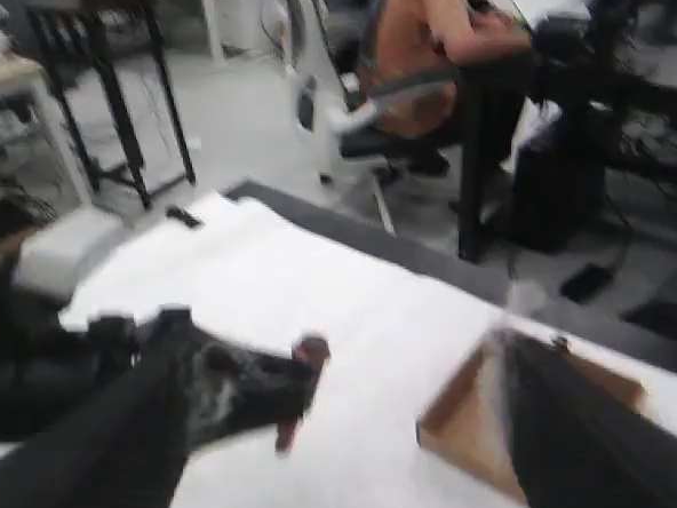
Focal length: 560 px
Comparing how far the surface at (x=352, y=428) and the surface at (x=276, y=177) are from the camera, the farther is the surface at (x=276, y=177).
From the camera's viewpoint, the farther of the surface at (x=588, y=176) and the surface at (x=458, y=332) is the surface at (x=588, y=176).
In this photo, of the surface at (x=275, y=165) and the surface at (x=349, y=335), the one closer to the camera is the surface at (x=349, y=335).
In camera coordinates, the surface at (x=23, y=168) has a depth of two hundred eighty-eight centimetres.
